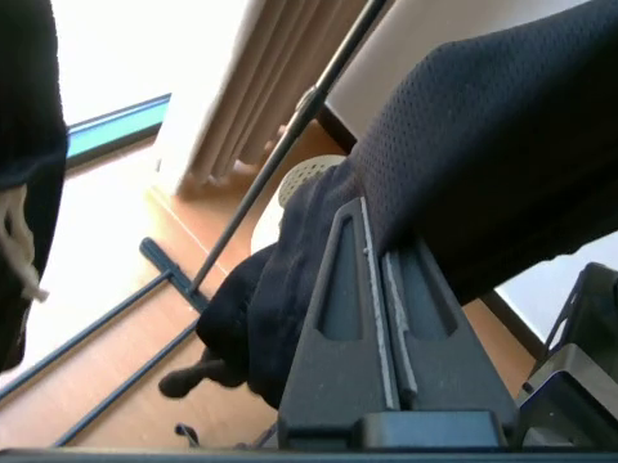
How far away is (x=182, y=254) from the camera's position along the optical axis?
1.271 meters

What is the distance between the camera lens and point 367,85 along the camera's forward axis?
62.69 inches

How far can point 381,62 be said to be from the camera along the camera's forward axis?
59.15 inches

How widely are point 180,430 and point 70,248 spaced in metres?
0.552

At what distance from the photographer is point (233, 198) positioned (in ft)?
4.744

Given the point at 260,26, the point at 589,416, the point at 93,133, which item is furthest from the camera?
the point at 93,133

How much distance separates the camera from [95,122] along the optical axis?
4.262ft

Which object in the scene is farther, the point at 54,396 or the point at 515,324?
the point at 515,324

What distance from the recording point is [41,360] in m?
1.000

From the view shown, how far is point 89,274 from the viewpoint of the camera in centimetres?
113.4

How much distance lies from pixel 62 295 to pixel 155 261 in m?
0.238

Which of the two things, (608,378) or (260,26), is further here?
(260,26)

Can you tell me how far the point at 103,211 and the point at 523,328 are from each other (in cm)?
160.2

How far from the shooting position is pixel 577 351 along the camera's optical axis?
1.646 ft

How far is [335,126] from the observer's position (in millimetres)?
1782

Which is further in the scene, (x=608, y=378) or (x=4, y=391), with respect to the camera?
(x=4, y=391)

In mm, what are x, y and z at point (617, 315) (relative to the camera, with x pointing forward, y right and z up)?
(561, 441, -121)

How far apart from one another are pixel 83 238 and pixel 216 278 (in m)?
0.374

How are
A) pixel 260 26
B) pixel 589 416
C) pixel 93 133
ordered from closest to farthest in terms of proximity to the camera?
pixel 589 416, pixel 260 26, pixel 93 133

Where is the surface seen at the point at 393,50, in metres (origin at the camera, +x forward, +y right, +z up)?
(1.453, 0.299, 0.641)

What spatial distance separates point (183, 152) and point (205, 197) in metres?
0.235

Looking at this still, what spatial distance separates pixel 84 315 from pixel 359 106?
119.7cm

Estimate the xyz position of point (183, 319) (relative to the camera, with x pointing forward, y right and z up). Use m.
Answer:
(1.189, -0.347, -0.245)
